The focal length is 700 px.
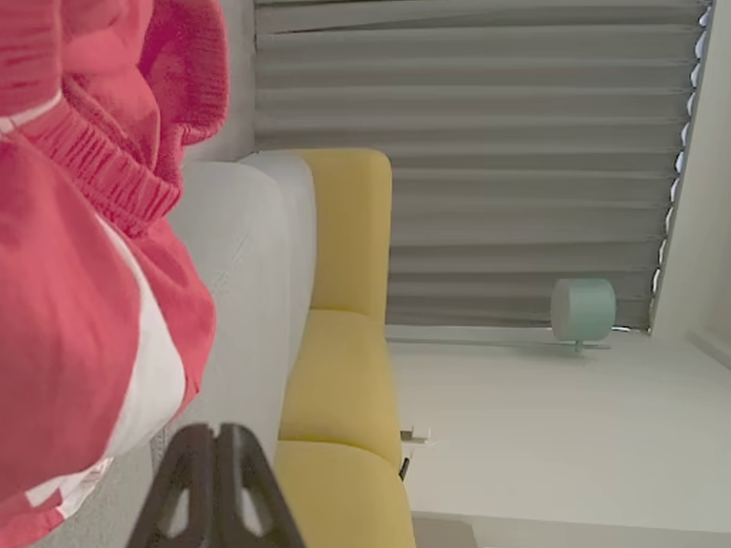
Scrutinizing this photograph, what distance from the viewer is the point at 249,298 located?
0.962 m

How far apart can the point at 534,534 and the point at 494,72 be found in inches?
90.45

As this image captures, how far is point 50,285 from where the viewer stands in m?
0.105

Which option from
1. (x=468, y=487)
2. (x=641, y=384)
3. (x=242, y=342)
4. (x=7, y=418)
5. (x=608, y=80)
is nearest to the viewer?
(x=7, y=418)

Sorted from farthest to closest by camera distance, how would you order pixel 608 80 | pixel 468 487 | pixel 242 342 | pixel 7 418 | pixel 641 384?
pixel 608 80, pixel 641 384, pixel 468 487, pixel 242 342, pixel 7 418

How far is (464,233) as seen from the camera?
3801mm

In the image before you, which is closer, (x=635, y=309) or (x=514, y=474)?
(x=514, y=474)

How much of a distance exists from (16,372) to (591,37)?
12.510ft

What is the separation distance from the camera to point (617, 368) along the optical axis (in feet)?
11.135

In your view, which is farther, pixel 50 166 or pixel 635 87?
pixel 635 87

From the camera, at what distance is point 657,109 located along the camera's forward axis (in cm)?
371.7

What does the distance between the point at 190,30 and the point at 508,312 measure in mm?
3772

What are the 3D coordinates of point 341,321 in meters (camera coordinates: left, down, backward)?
(0.096, 0.184, -2.762)

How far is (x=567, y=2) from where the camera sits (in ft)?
11.734

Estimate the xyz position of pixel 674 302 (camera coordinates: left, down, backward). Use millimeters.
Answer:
(-1511, 167, -3896)

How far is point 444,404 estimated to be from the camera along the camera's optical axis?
2846 mm

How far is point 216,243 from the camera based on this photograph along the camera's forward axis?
95.7cm

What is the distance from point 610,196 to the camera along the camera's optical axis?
149.49 inches

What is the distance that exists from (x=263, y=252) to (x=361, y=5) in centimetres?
265.5

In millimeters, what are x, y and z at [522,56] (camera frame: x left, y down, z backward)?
(-689, -977, -3620)

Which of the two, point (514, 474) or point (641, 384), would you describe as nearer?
point (514, 474)

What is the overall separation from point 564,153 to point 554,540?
217.4 centimetres

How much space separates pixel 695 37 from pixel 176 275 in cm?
388.1
